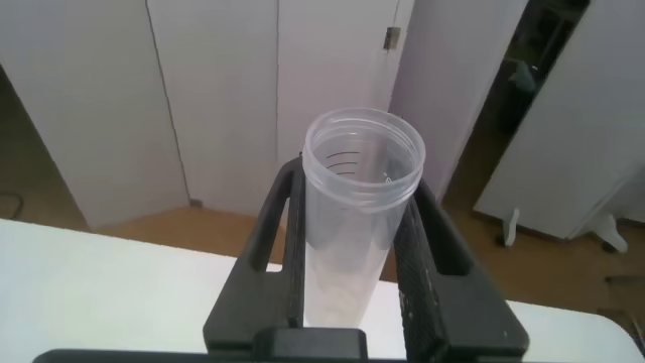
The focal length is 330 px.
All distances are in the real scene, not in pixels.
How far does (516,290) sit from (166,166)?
1442 mm

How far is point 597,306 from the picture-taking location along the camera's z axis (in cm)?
120.7

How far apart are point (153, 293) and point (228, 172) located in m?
0.977

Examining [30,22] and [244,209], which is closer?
[30,22]

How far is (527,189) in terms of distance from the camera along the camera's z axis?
1327mm

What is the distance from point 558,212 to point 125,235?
1.770 m

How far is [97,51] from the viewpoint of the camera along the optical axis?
0.961 meters

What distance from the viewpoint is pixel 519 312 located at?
40.4 centimetres

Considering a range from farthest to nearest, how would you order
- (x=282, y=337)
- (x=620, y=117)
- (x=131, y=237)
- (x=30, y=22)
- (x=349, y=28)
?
(x=131, y=237), (x=620, y=117), (x=30, y=22), (x=349, y=28), (x=282, y=337)

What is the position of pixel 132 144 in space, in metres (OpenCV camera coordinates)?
(-0.686, -0.148, 1.189)

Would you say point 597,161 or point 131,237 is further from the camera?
point 131,237

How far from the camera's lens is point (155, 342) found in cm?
33.8

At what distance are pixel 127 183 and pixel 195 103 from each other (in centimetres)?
45.2

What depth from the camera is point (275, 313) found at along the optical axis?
0.069 m

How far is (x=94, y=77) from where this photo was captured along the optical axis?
100.0 cm

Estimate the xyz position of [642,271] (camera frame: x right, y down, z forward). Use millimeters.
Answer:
(1330, 357, 1339)

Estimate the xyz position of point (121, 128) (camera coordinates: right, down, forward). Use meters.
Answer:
(-0.695, -0.198, 1.136)

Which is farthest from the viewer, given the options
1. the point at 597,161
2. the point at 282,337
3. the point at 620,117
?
the point at 597,161

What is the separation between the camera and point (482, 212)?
1.470 meters

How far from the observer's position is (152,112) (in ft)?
3.754

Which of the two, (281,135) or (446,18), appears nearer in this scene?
(446,18)

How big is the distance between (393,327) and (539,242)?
4.481ft

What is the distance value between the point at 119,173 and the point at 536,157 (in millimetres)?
1597
